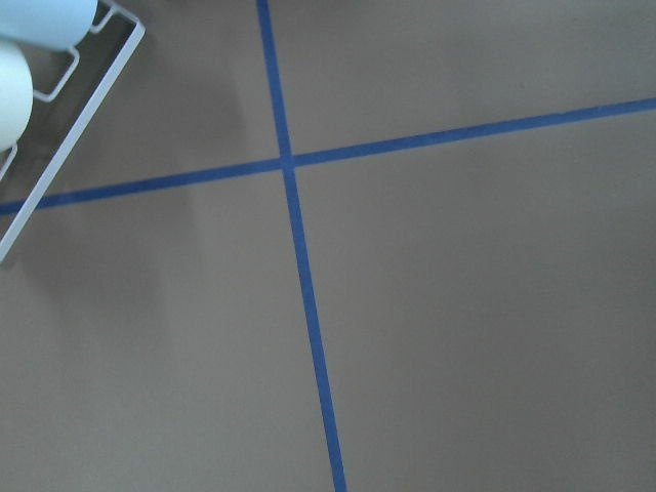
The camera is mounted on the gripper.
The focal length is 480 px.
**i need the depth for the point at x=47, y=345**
Approximately 0.390 m

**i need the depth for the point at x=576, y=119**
Approximately 0.403 m

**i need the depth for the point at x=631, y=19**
Approximately 0.406 m

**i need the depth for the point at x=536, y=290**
Approximately 0.400 m

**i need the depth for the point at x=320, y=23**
Approximately 0.399 m

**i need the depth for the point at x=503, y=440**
Approximately 0.397 m

